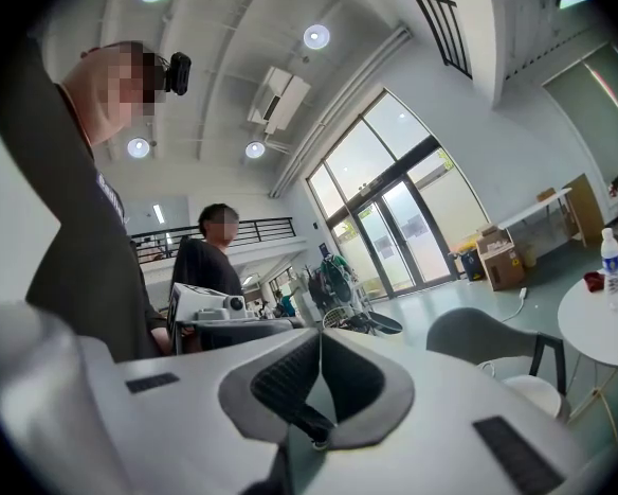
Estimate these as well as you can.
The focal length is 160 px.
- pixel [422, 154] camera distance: 2.40 m.
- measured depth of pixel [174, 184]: 3.74 m.
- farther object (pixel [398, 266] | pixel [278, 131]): Pixel [278, 131].
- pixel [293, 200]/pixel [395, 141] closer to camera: Pixel [395, 141].
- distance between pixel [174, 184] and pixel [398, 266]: 6.28 m.
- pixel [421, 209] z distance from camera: 2.65 m.
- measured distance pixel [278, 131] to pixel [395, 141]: 3.11 m.
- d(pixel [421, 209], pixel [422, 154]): 1.08 m.
